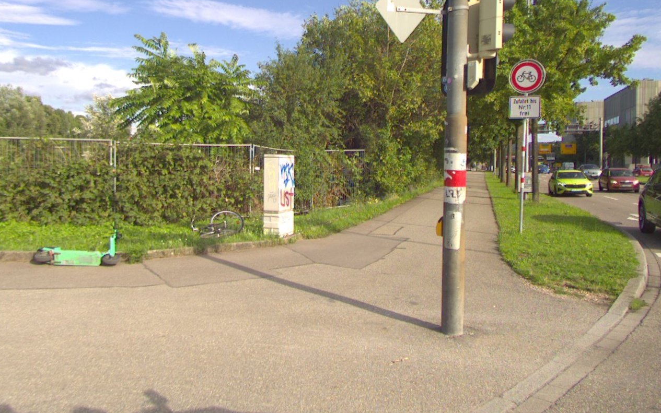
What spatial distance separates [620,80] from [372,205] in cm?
900

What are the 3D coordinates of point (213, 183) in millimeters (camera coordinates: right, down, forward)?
(-2982, -566, 12938)

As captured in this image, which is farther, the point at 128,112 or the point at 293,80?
the point at 293,80

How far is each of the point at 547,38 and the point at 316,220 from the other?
1158 cm

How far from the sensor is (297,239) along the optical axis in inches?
371

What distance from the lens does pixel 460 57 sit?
56.0 feet

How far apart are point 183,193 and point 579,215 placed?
10724mm

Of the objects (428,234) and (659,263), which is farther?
(428,234)

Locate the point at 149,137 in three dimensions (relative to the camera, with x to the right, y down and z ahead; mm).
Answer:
(-4945, -1804, 13650)

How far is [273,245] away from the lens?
29.2 ft

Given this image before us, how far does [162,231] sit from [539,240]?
7.05m

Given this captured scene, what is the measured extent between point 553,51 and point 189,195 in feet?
43.4

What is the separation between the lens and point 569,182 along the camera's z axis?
1167 inches

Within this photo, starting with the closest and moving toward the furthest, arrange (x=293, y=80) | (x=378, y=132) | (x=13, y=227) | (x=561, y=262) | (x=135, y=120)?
(x=561, y=262) < (x=13, y=227) < (x=135, y=120) < (x=293, y=80) < (x=378, y=132)

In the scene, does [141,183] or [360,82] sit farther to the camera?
[360,82]

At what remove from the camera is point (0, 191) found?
1017 centimetres

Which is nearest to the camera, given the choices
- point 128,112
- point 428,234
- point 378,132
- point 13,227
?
point 13,227

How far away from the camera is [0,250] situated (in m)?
6.80

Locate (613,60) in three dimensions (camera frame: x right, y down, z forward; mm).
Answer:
(8647, -4366, 16745)

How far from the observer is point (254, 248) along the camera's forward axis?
8.50 metres

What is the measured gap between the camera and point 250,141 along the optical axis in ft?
47.9

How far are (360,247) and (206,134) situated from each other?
610 cm

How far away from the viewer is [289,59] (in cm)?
1411
